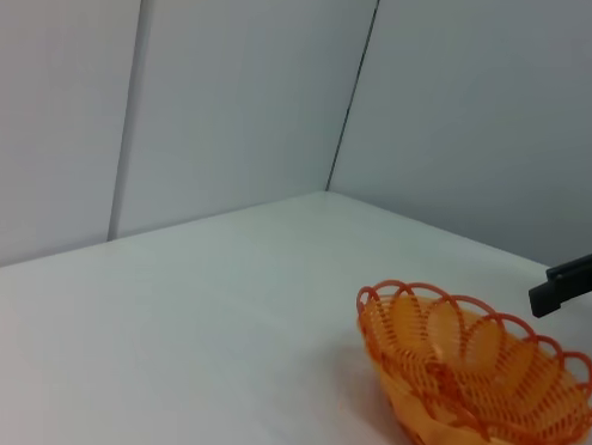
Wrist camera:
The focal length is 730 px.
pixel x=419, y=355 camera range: 46.4 centimeters
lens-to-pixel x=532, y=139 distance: 80.5 centimeters
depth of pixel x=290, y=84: 72.7 centimeters
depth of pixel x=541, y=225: 82.1 centimeters
